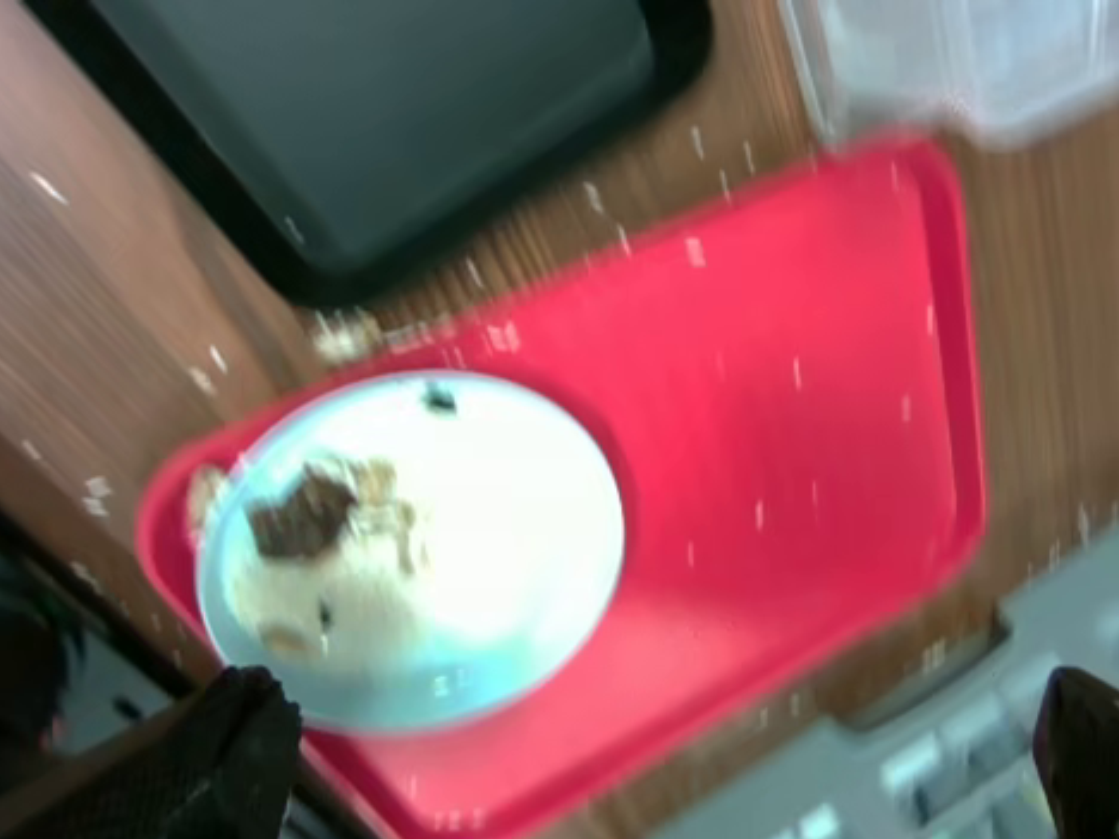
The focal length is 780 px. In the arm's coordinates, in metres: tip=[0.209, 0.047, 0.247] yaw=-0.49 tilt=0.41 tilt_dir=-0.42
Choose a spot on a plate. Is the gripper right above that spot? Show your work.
Plate: pixel (508, 467)
Where the gripper would land: (413, 275)
Error right in the picture ≈ 0.032 m
Error up in the picture ≈ -0.095 m
Picture right, in the arm's axes = (cos(yaw), sin(yaw)) = (cos(-0.49), sin(-0.49)) = (0.882, -0.471)
Picture up, in the arm's axes = (-sin(yaw), cos(yaw)) = (0.471, 0.882)
Move = error right × picture right + error up × picture up = 0.032 × (0.882, -0.471) + (-0.095) × (0.471, 0.882) = (-0.017, -0.099) m
Target = tip + move = (0.209, 0.047) + (-0.017, -0.099) = (0.192, -0.052) m
Length of the move = √((-0.017)² + (-0.099)²) = 0.100 m
Lined up (within 0.02 m)? 0.100 ≥ 0.02, so no
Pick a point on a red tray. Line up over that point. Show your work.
Red tray: pixel (751, 347)
Where the gripper would land: (413, 275)
Error right in the picture ≈ 0.161 m
Error up in the picture ≈ -0.053 m
Picture right, in the arm's axes = (cos(yaw), sin(yaw)) = (cos(-0.49), sin(-0.49)) = (0.882, -0.471)
Picture up, in the arm's axes = (-sin(yaw), cos(yaw)) = (0.471, 0.882)
Move = error right × picture right + error up × picture up = 0.161 × (0.882, -0.471) + (-0.053) × (0.471, 0.882) = (0.117, -0.123) m
Target = tip + move = (0.209, 0.047) + (0.117, -0.123) = (0.326, -0.076) m
Length of the move = √(0.117² + (-0.123)²) = 0.170 m
Lined up already (within 0.02 m)? 0.170 ≥ 0.02, so no
